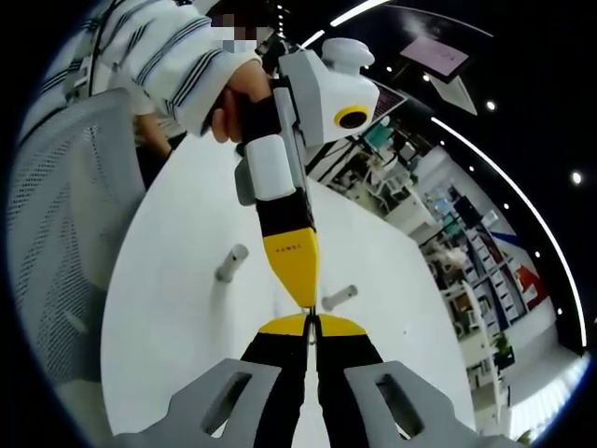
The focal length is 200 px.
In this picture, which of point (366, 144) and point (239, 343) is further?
point (366, 144)

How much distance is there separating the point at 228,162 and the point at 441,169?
20.165 ft

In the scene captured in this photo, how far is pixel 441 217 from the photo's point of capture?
3610 millimetres

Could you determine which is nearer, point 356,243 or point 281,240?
point 281,240

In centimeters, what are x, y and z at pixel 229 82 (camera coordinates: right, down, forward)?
(-5.8, -10.7, 10.7)

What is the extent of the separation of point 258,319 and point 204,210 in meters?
0.183

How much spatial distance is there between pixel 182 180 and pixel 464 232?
5.717 metres

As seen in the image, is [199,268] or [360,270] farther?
[360,270]

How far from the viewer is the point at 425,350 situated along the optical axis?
1.411 ft

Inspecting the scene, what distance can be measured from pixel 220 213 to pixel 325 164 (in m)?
1.898

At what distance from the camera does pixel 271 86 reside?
0.346ft

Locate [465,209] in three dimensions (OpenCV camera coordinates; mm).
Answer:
(2974, -358, 2890)

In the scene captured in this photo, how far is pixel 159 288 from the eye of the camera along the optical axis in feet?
0.560

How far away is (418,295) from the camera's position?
0.616 m

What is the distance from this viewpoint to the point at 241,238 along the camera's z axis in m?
0.299

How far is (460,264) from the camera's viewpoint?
335.6cm

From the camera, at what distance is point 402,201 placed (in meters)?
3.473
